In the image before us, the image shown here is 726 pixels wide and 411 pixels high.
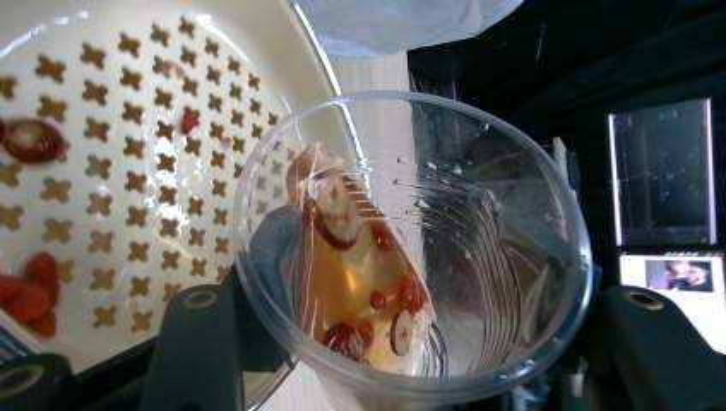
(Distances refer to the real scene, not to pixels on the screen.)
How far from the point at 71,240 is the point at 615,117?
179.5 centimetres

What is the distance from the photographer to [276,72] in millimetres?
167

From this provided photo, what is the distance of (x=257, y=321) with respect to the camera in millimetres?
73

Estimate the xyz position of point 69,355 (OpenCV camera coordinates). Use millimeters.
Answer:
(-78, 40, 98)

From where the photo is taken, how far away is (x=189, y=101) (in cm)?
13.5

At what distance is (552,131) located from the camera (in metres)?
1.938

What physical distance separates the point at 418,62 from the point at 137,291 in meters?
1.911

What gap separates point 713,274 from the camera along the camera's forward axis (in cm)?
133.2

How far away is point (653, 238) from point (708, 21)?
0.834 meters

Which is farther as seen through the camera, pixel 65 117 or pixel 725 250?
pixel 725 250

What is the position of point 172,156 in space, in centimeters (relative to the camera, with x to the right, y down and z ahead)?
(-6.6, -1.7, 12.9)

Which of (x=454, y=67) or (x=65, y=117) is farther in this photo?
(x=454, y=67)

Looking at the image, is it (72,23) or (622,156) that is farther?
(622,156)

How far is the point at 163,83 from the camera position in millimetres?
127

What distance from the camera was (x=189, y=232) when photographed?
0.132 meters

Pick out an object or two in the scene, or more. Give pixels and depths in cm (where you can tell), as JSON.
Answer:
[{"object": "perforated strainer", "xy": [129, 129], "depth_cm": 11.7}, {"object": "clear plastic cup", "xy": [480, 257]}, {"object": "lit monitor", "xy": [661, 172], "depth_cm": 139.9}]

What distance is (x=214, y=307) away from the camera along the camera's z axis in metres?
0.068

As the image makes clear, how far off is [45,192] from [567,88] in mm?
2117
